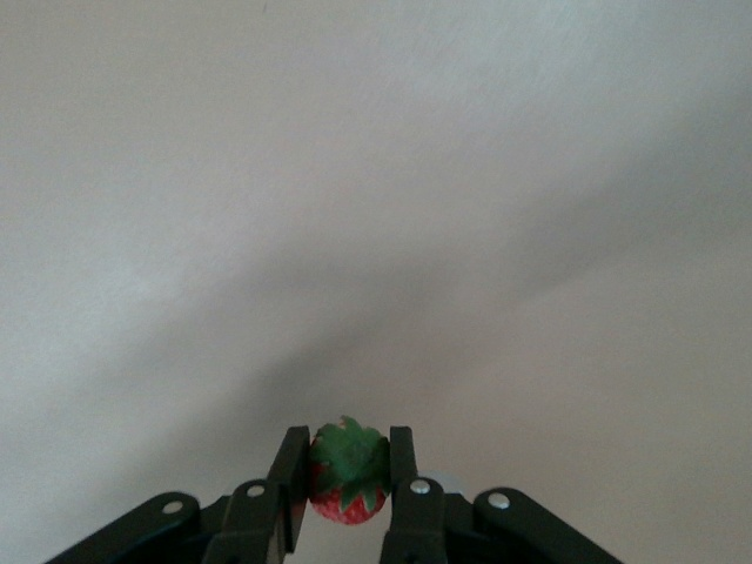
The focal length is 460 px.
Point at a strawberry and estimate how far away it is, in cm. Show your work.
Pixel: (348, 457)
Edges: (349, 417), (349, 524)
Span in pixels = 524 - 417 = 107 px
True span: about 3.4 cm
Distance = focal length * true span / span in pixels = 460 * 3.4 / 107 = 14.6 cm
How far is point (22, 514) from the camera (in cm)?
37.4
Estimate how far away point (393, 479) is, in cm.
12.3
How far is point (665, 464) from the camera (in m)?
0.320
